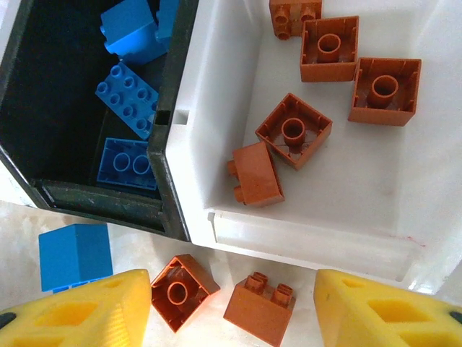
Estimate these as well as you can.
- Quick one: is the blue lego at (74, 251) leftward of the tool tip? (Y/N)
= Y
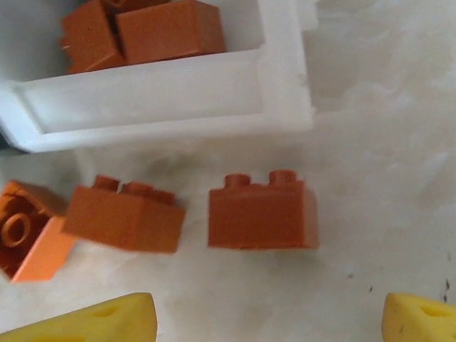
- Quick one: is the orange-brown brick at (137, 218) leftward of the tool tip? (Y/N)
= Y
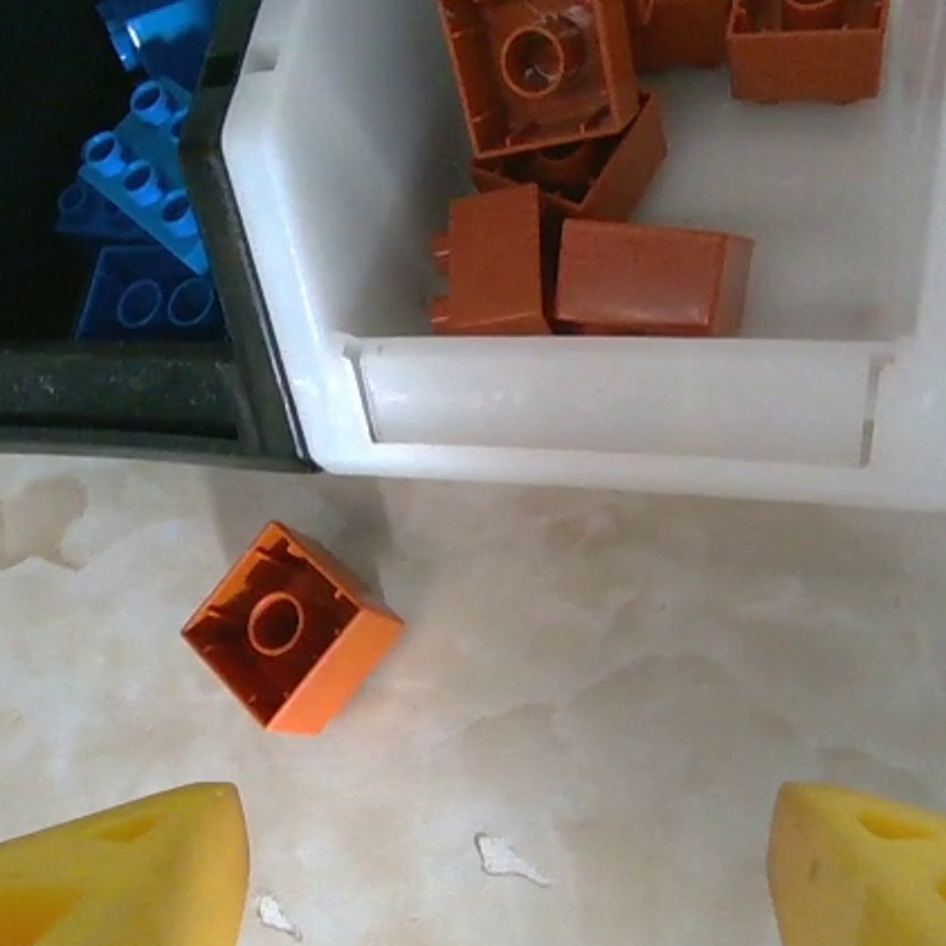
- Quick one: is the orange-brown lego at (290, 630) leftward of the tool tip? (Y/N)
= Y
